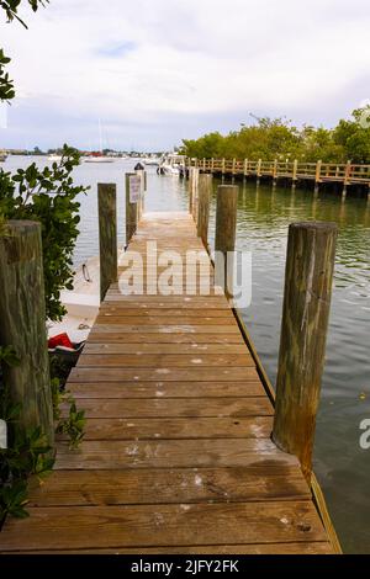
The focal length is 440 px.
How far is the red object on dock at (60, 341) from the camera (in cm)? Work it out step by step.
Edges: (47, 344), (72, 343)
True size ~ 33.5 cm
Apparent size = sqrt((72 - 47)**2 + (344 - 343)**2) = 25 px
Distance = focal length * true size / apparent size = 440 * 33.5 / 25 = 589.6 cm
